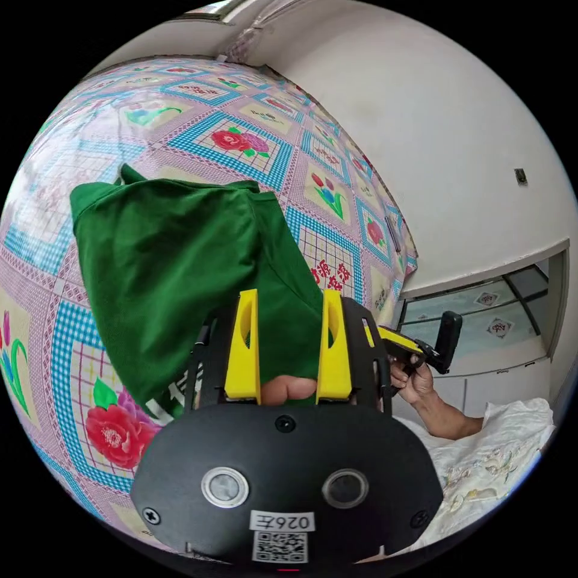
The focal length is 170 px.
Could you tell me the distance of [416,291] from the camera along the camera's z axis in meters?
1.087

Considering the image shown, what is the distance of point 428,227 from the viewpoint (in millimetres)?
851

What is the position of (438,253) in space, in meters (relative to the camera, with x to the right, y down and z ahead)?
(1.005, -0.271, 0.878)

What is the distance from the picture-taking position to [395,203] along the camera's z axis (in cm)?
91.3

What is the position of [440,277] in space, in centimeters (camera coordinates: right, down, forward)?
(107.3, -10.8, 93.2)

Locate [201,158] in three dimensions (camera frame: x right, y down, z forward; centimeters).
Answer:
(-16.0, -24.1, 22.2)

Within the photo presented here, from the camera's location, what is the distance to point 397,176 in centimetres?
82.2

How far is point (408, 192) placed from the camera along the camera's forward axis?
83.2cm

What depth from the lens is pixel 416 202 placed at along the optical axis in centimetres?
82.7

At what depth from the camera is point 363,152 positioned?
2.814 feet

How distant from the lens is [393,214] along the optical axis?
3.031 ft

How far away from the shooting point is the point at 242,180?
0.892 feet
